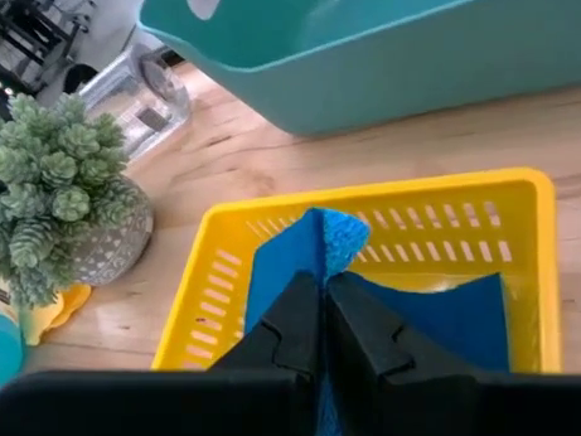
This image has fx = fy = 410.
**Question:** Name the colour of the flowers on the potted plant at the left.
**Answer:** It has no flowers, just green leaves.

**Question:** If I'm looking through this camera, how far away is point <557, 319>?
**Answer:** 11cm

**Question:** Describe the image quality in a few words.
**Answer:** Well lit, slightly soft focus

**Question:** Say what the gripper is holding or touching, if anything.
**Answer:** The gripper is pinching a blue cloth.

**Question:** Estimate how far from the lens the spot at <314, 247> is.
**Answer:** 10cm

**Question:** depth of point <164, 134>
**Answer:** 38cm

